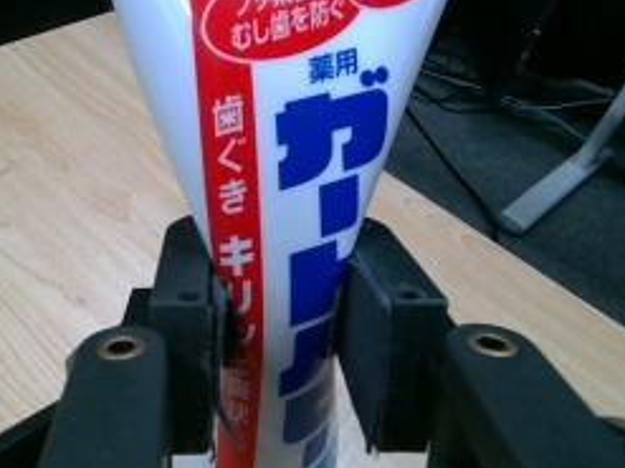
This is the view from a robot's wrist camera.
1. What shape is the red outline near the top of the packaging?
An oval
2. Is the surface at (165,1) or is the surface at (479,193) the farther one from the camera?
The surface at (479,193) lies farther out.
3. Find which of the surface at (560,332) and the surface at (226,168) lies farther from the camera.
It's the surface at (560,332).
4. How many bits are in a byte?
Eight bits
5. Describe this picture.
A black robotic gripper holds a white tube with red and blue Japanese lettering in front of a light wooden tabletop.
